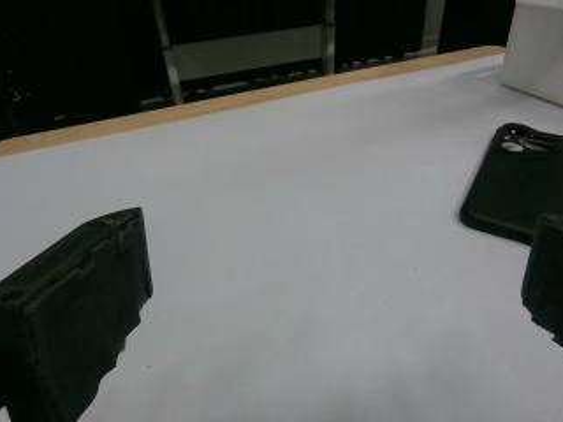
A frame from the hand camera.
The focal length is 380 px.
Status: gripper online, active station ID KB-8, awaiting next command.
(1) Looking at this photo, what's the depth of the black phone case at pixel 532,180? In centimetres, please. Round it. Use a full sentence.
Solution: The depth of the black phone case at pixel 532,180 is 28 cm.
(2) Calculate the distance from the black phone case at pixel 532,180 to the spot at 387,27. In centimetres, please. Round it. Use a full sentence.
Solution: The segment joining the black phone case at pixel 532,180 and the spot at 387,27 has a length of 240 cm.
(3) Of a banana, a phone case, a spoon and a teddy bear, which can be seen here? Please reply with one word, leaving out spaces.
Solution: Phonecase
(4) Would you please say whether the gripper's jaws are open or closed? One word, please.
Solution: Open
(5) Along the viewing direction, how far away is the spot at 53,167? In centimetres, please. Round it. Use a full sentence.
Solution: Along the camera's viewing axis, the spot at 53,167 is 34 cm out.
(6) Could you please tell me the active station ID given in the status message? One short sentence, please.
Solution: The active station ID is KB-8.
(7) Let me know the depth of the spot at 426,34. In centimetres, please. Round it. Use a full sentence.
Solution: Seen from the camera, the spot at 426,34 lies at a depth of 248 cm.
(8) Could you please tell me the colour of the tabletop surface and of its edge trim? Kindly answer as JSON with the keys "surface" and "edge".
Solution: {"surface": "white", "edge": "light brown"}
